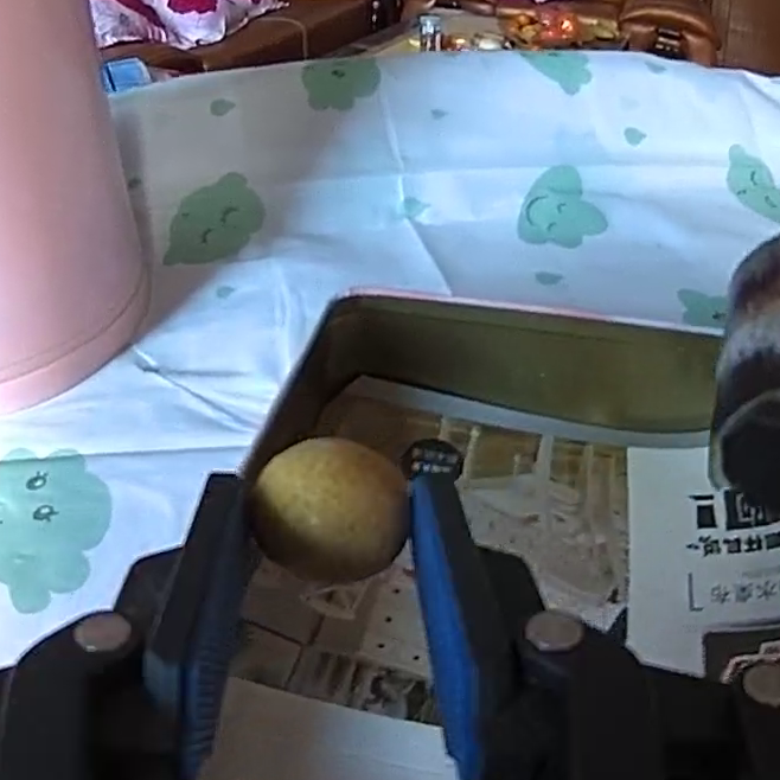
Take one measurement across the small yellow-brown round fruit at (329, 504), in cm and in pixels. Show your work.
True size ~ 2.4 cm
Edges: (329, 438), (329, 582)
Size in pixels = 582 - 438 = 144 px
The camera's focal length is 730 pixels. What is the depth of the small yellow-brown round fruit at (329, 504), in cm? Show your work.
Depth = focal length * true size / size in pixels = 730 * 2.4 / 144 = 12.2 cm
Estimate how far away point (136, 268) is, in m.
0.299
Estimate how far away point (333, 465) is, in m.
0.118
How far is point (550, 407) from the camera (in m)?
0.230
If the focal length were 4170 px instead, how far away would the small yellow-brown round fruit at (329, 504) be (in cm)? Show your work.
Depth = focal length * true size / size in pixels = 4170 * 2.4 / 144 = 69.5 cm
